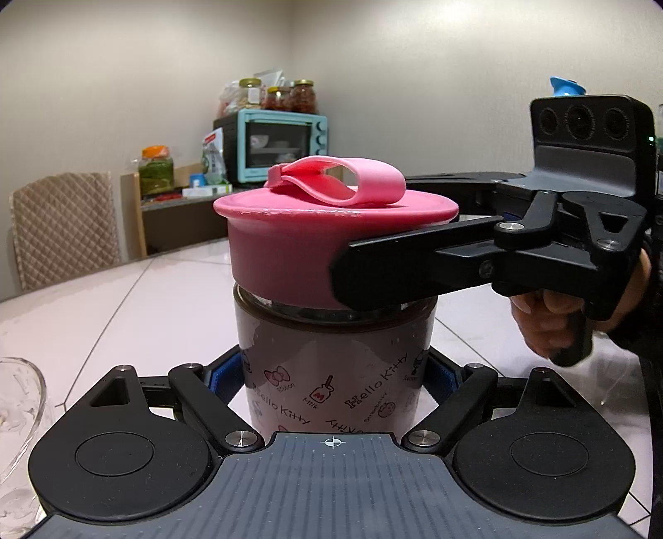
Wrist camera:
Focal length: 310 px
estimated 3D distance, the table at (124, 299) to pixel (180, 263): 14.0 centimetres
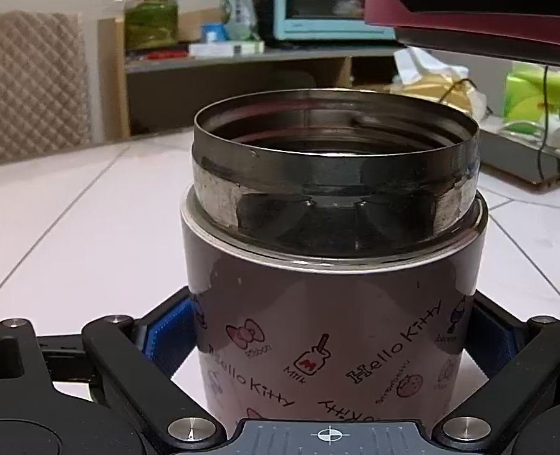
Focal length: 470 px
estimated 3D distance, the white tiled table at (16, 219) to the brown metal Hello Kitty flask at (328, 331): 35.2 centimetres
